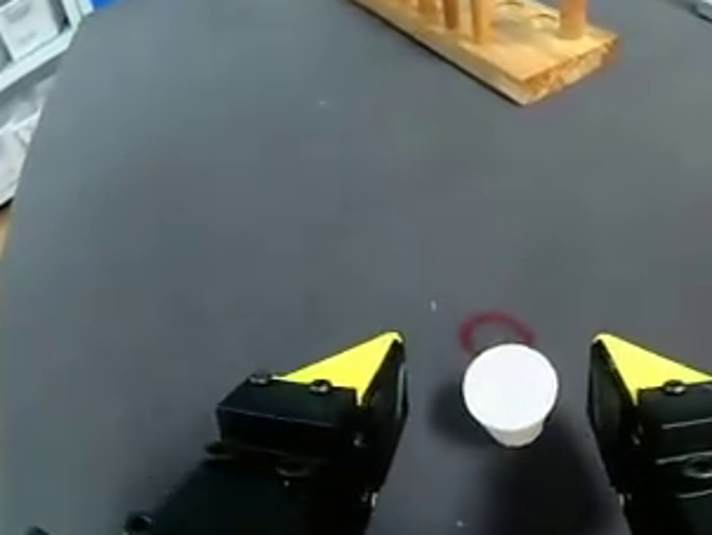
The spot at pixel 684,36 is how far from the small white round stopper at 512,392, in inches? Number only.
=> 9.6
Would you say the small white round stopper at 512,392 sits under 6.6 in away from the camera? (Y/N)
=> Y
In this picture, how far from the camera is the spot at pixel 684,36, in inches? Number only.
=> 8.5
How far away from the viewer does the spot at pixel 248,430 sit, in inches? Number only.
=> 3.3
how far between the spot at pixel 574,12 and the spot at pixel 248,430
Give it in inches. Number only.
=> 9.0
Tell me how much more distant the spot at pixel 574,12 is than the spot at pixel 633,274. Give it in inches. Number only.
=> 2.4
